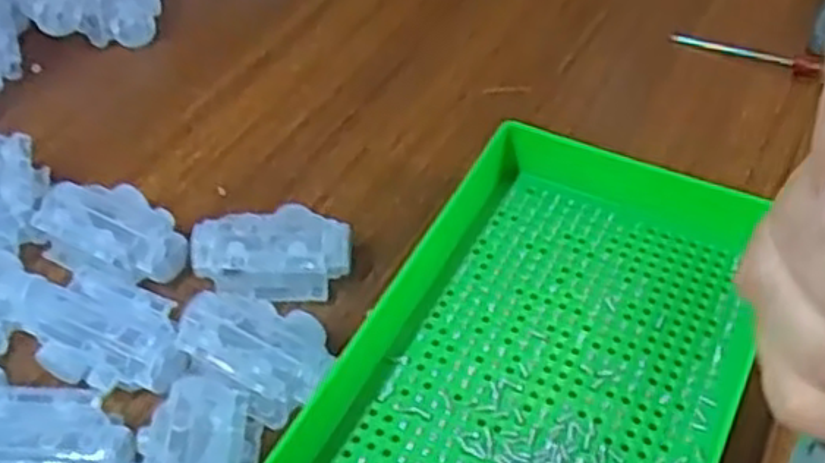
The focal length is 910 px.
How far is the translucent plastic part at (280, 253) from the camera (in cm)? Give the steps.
Endpoints: (189, 253), (351, 253)
Actual span ≈ 7.6 cm
Apparent span = 351 - 189 = 162 px
Distance from the camera = focal length * actual span / apparent span = 910 * 7.6 / 162 = 42.7 cm
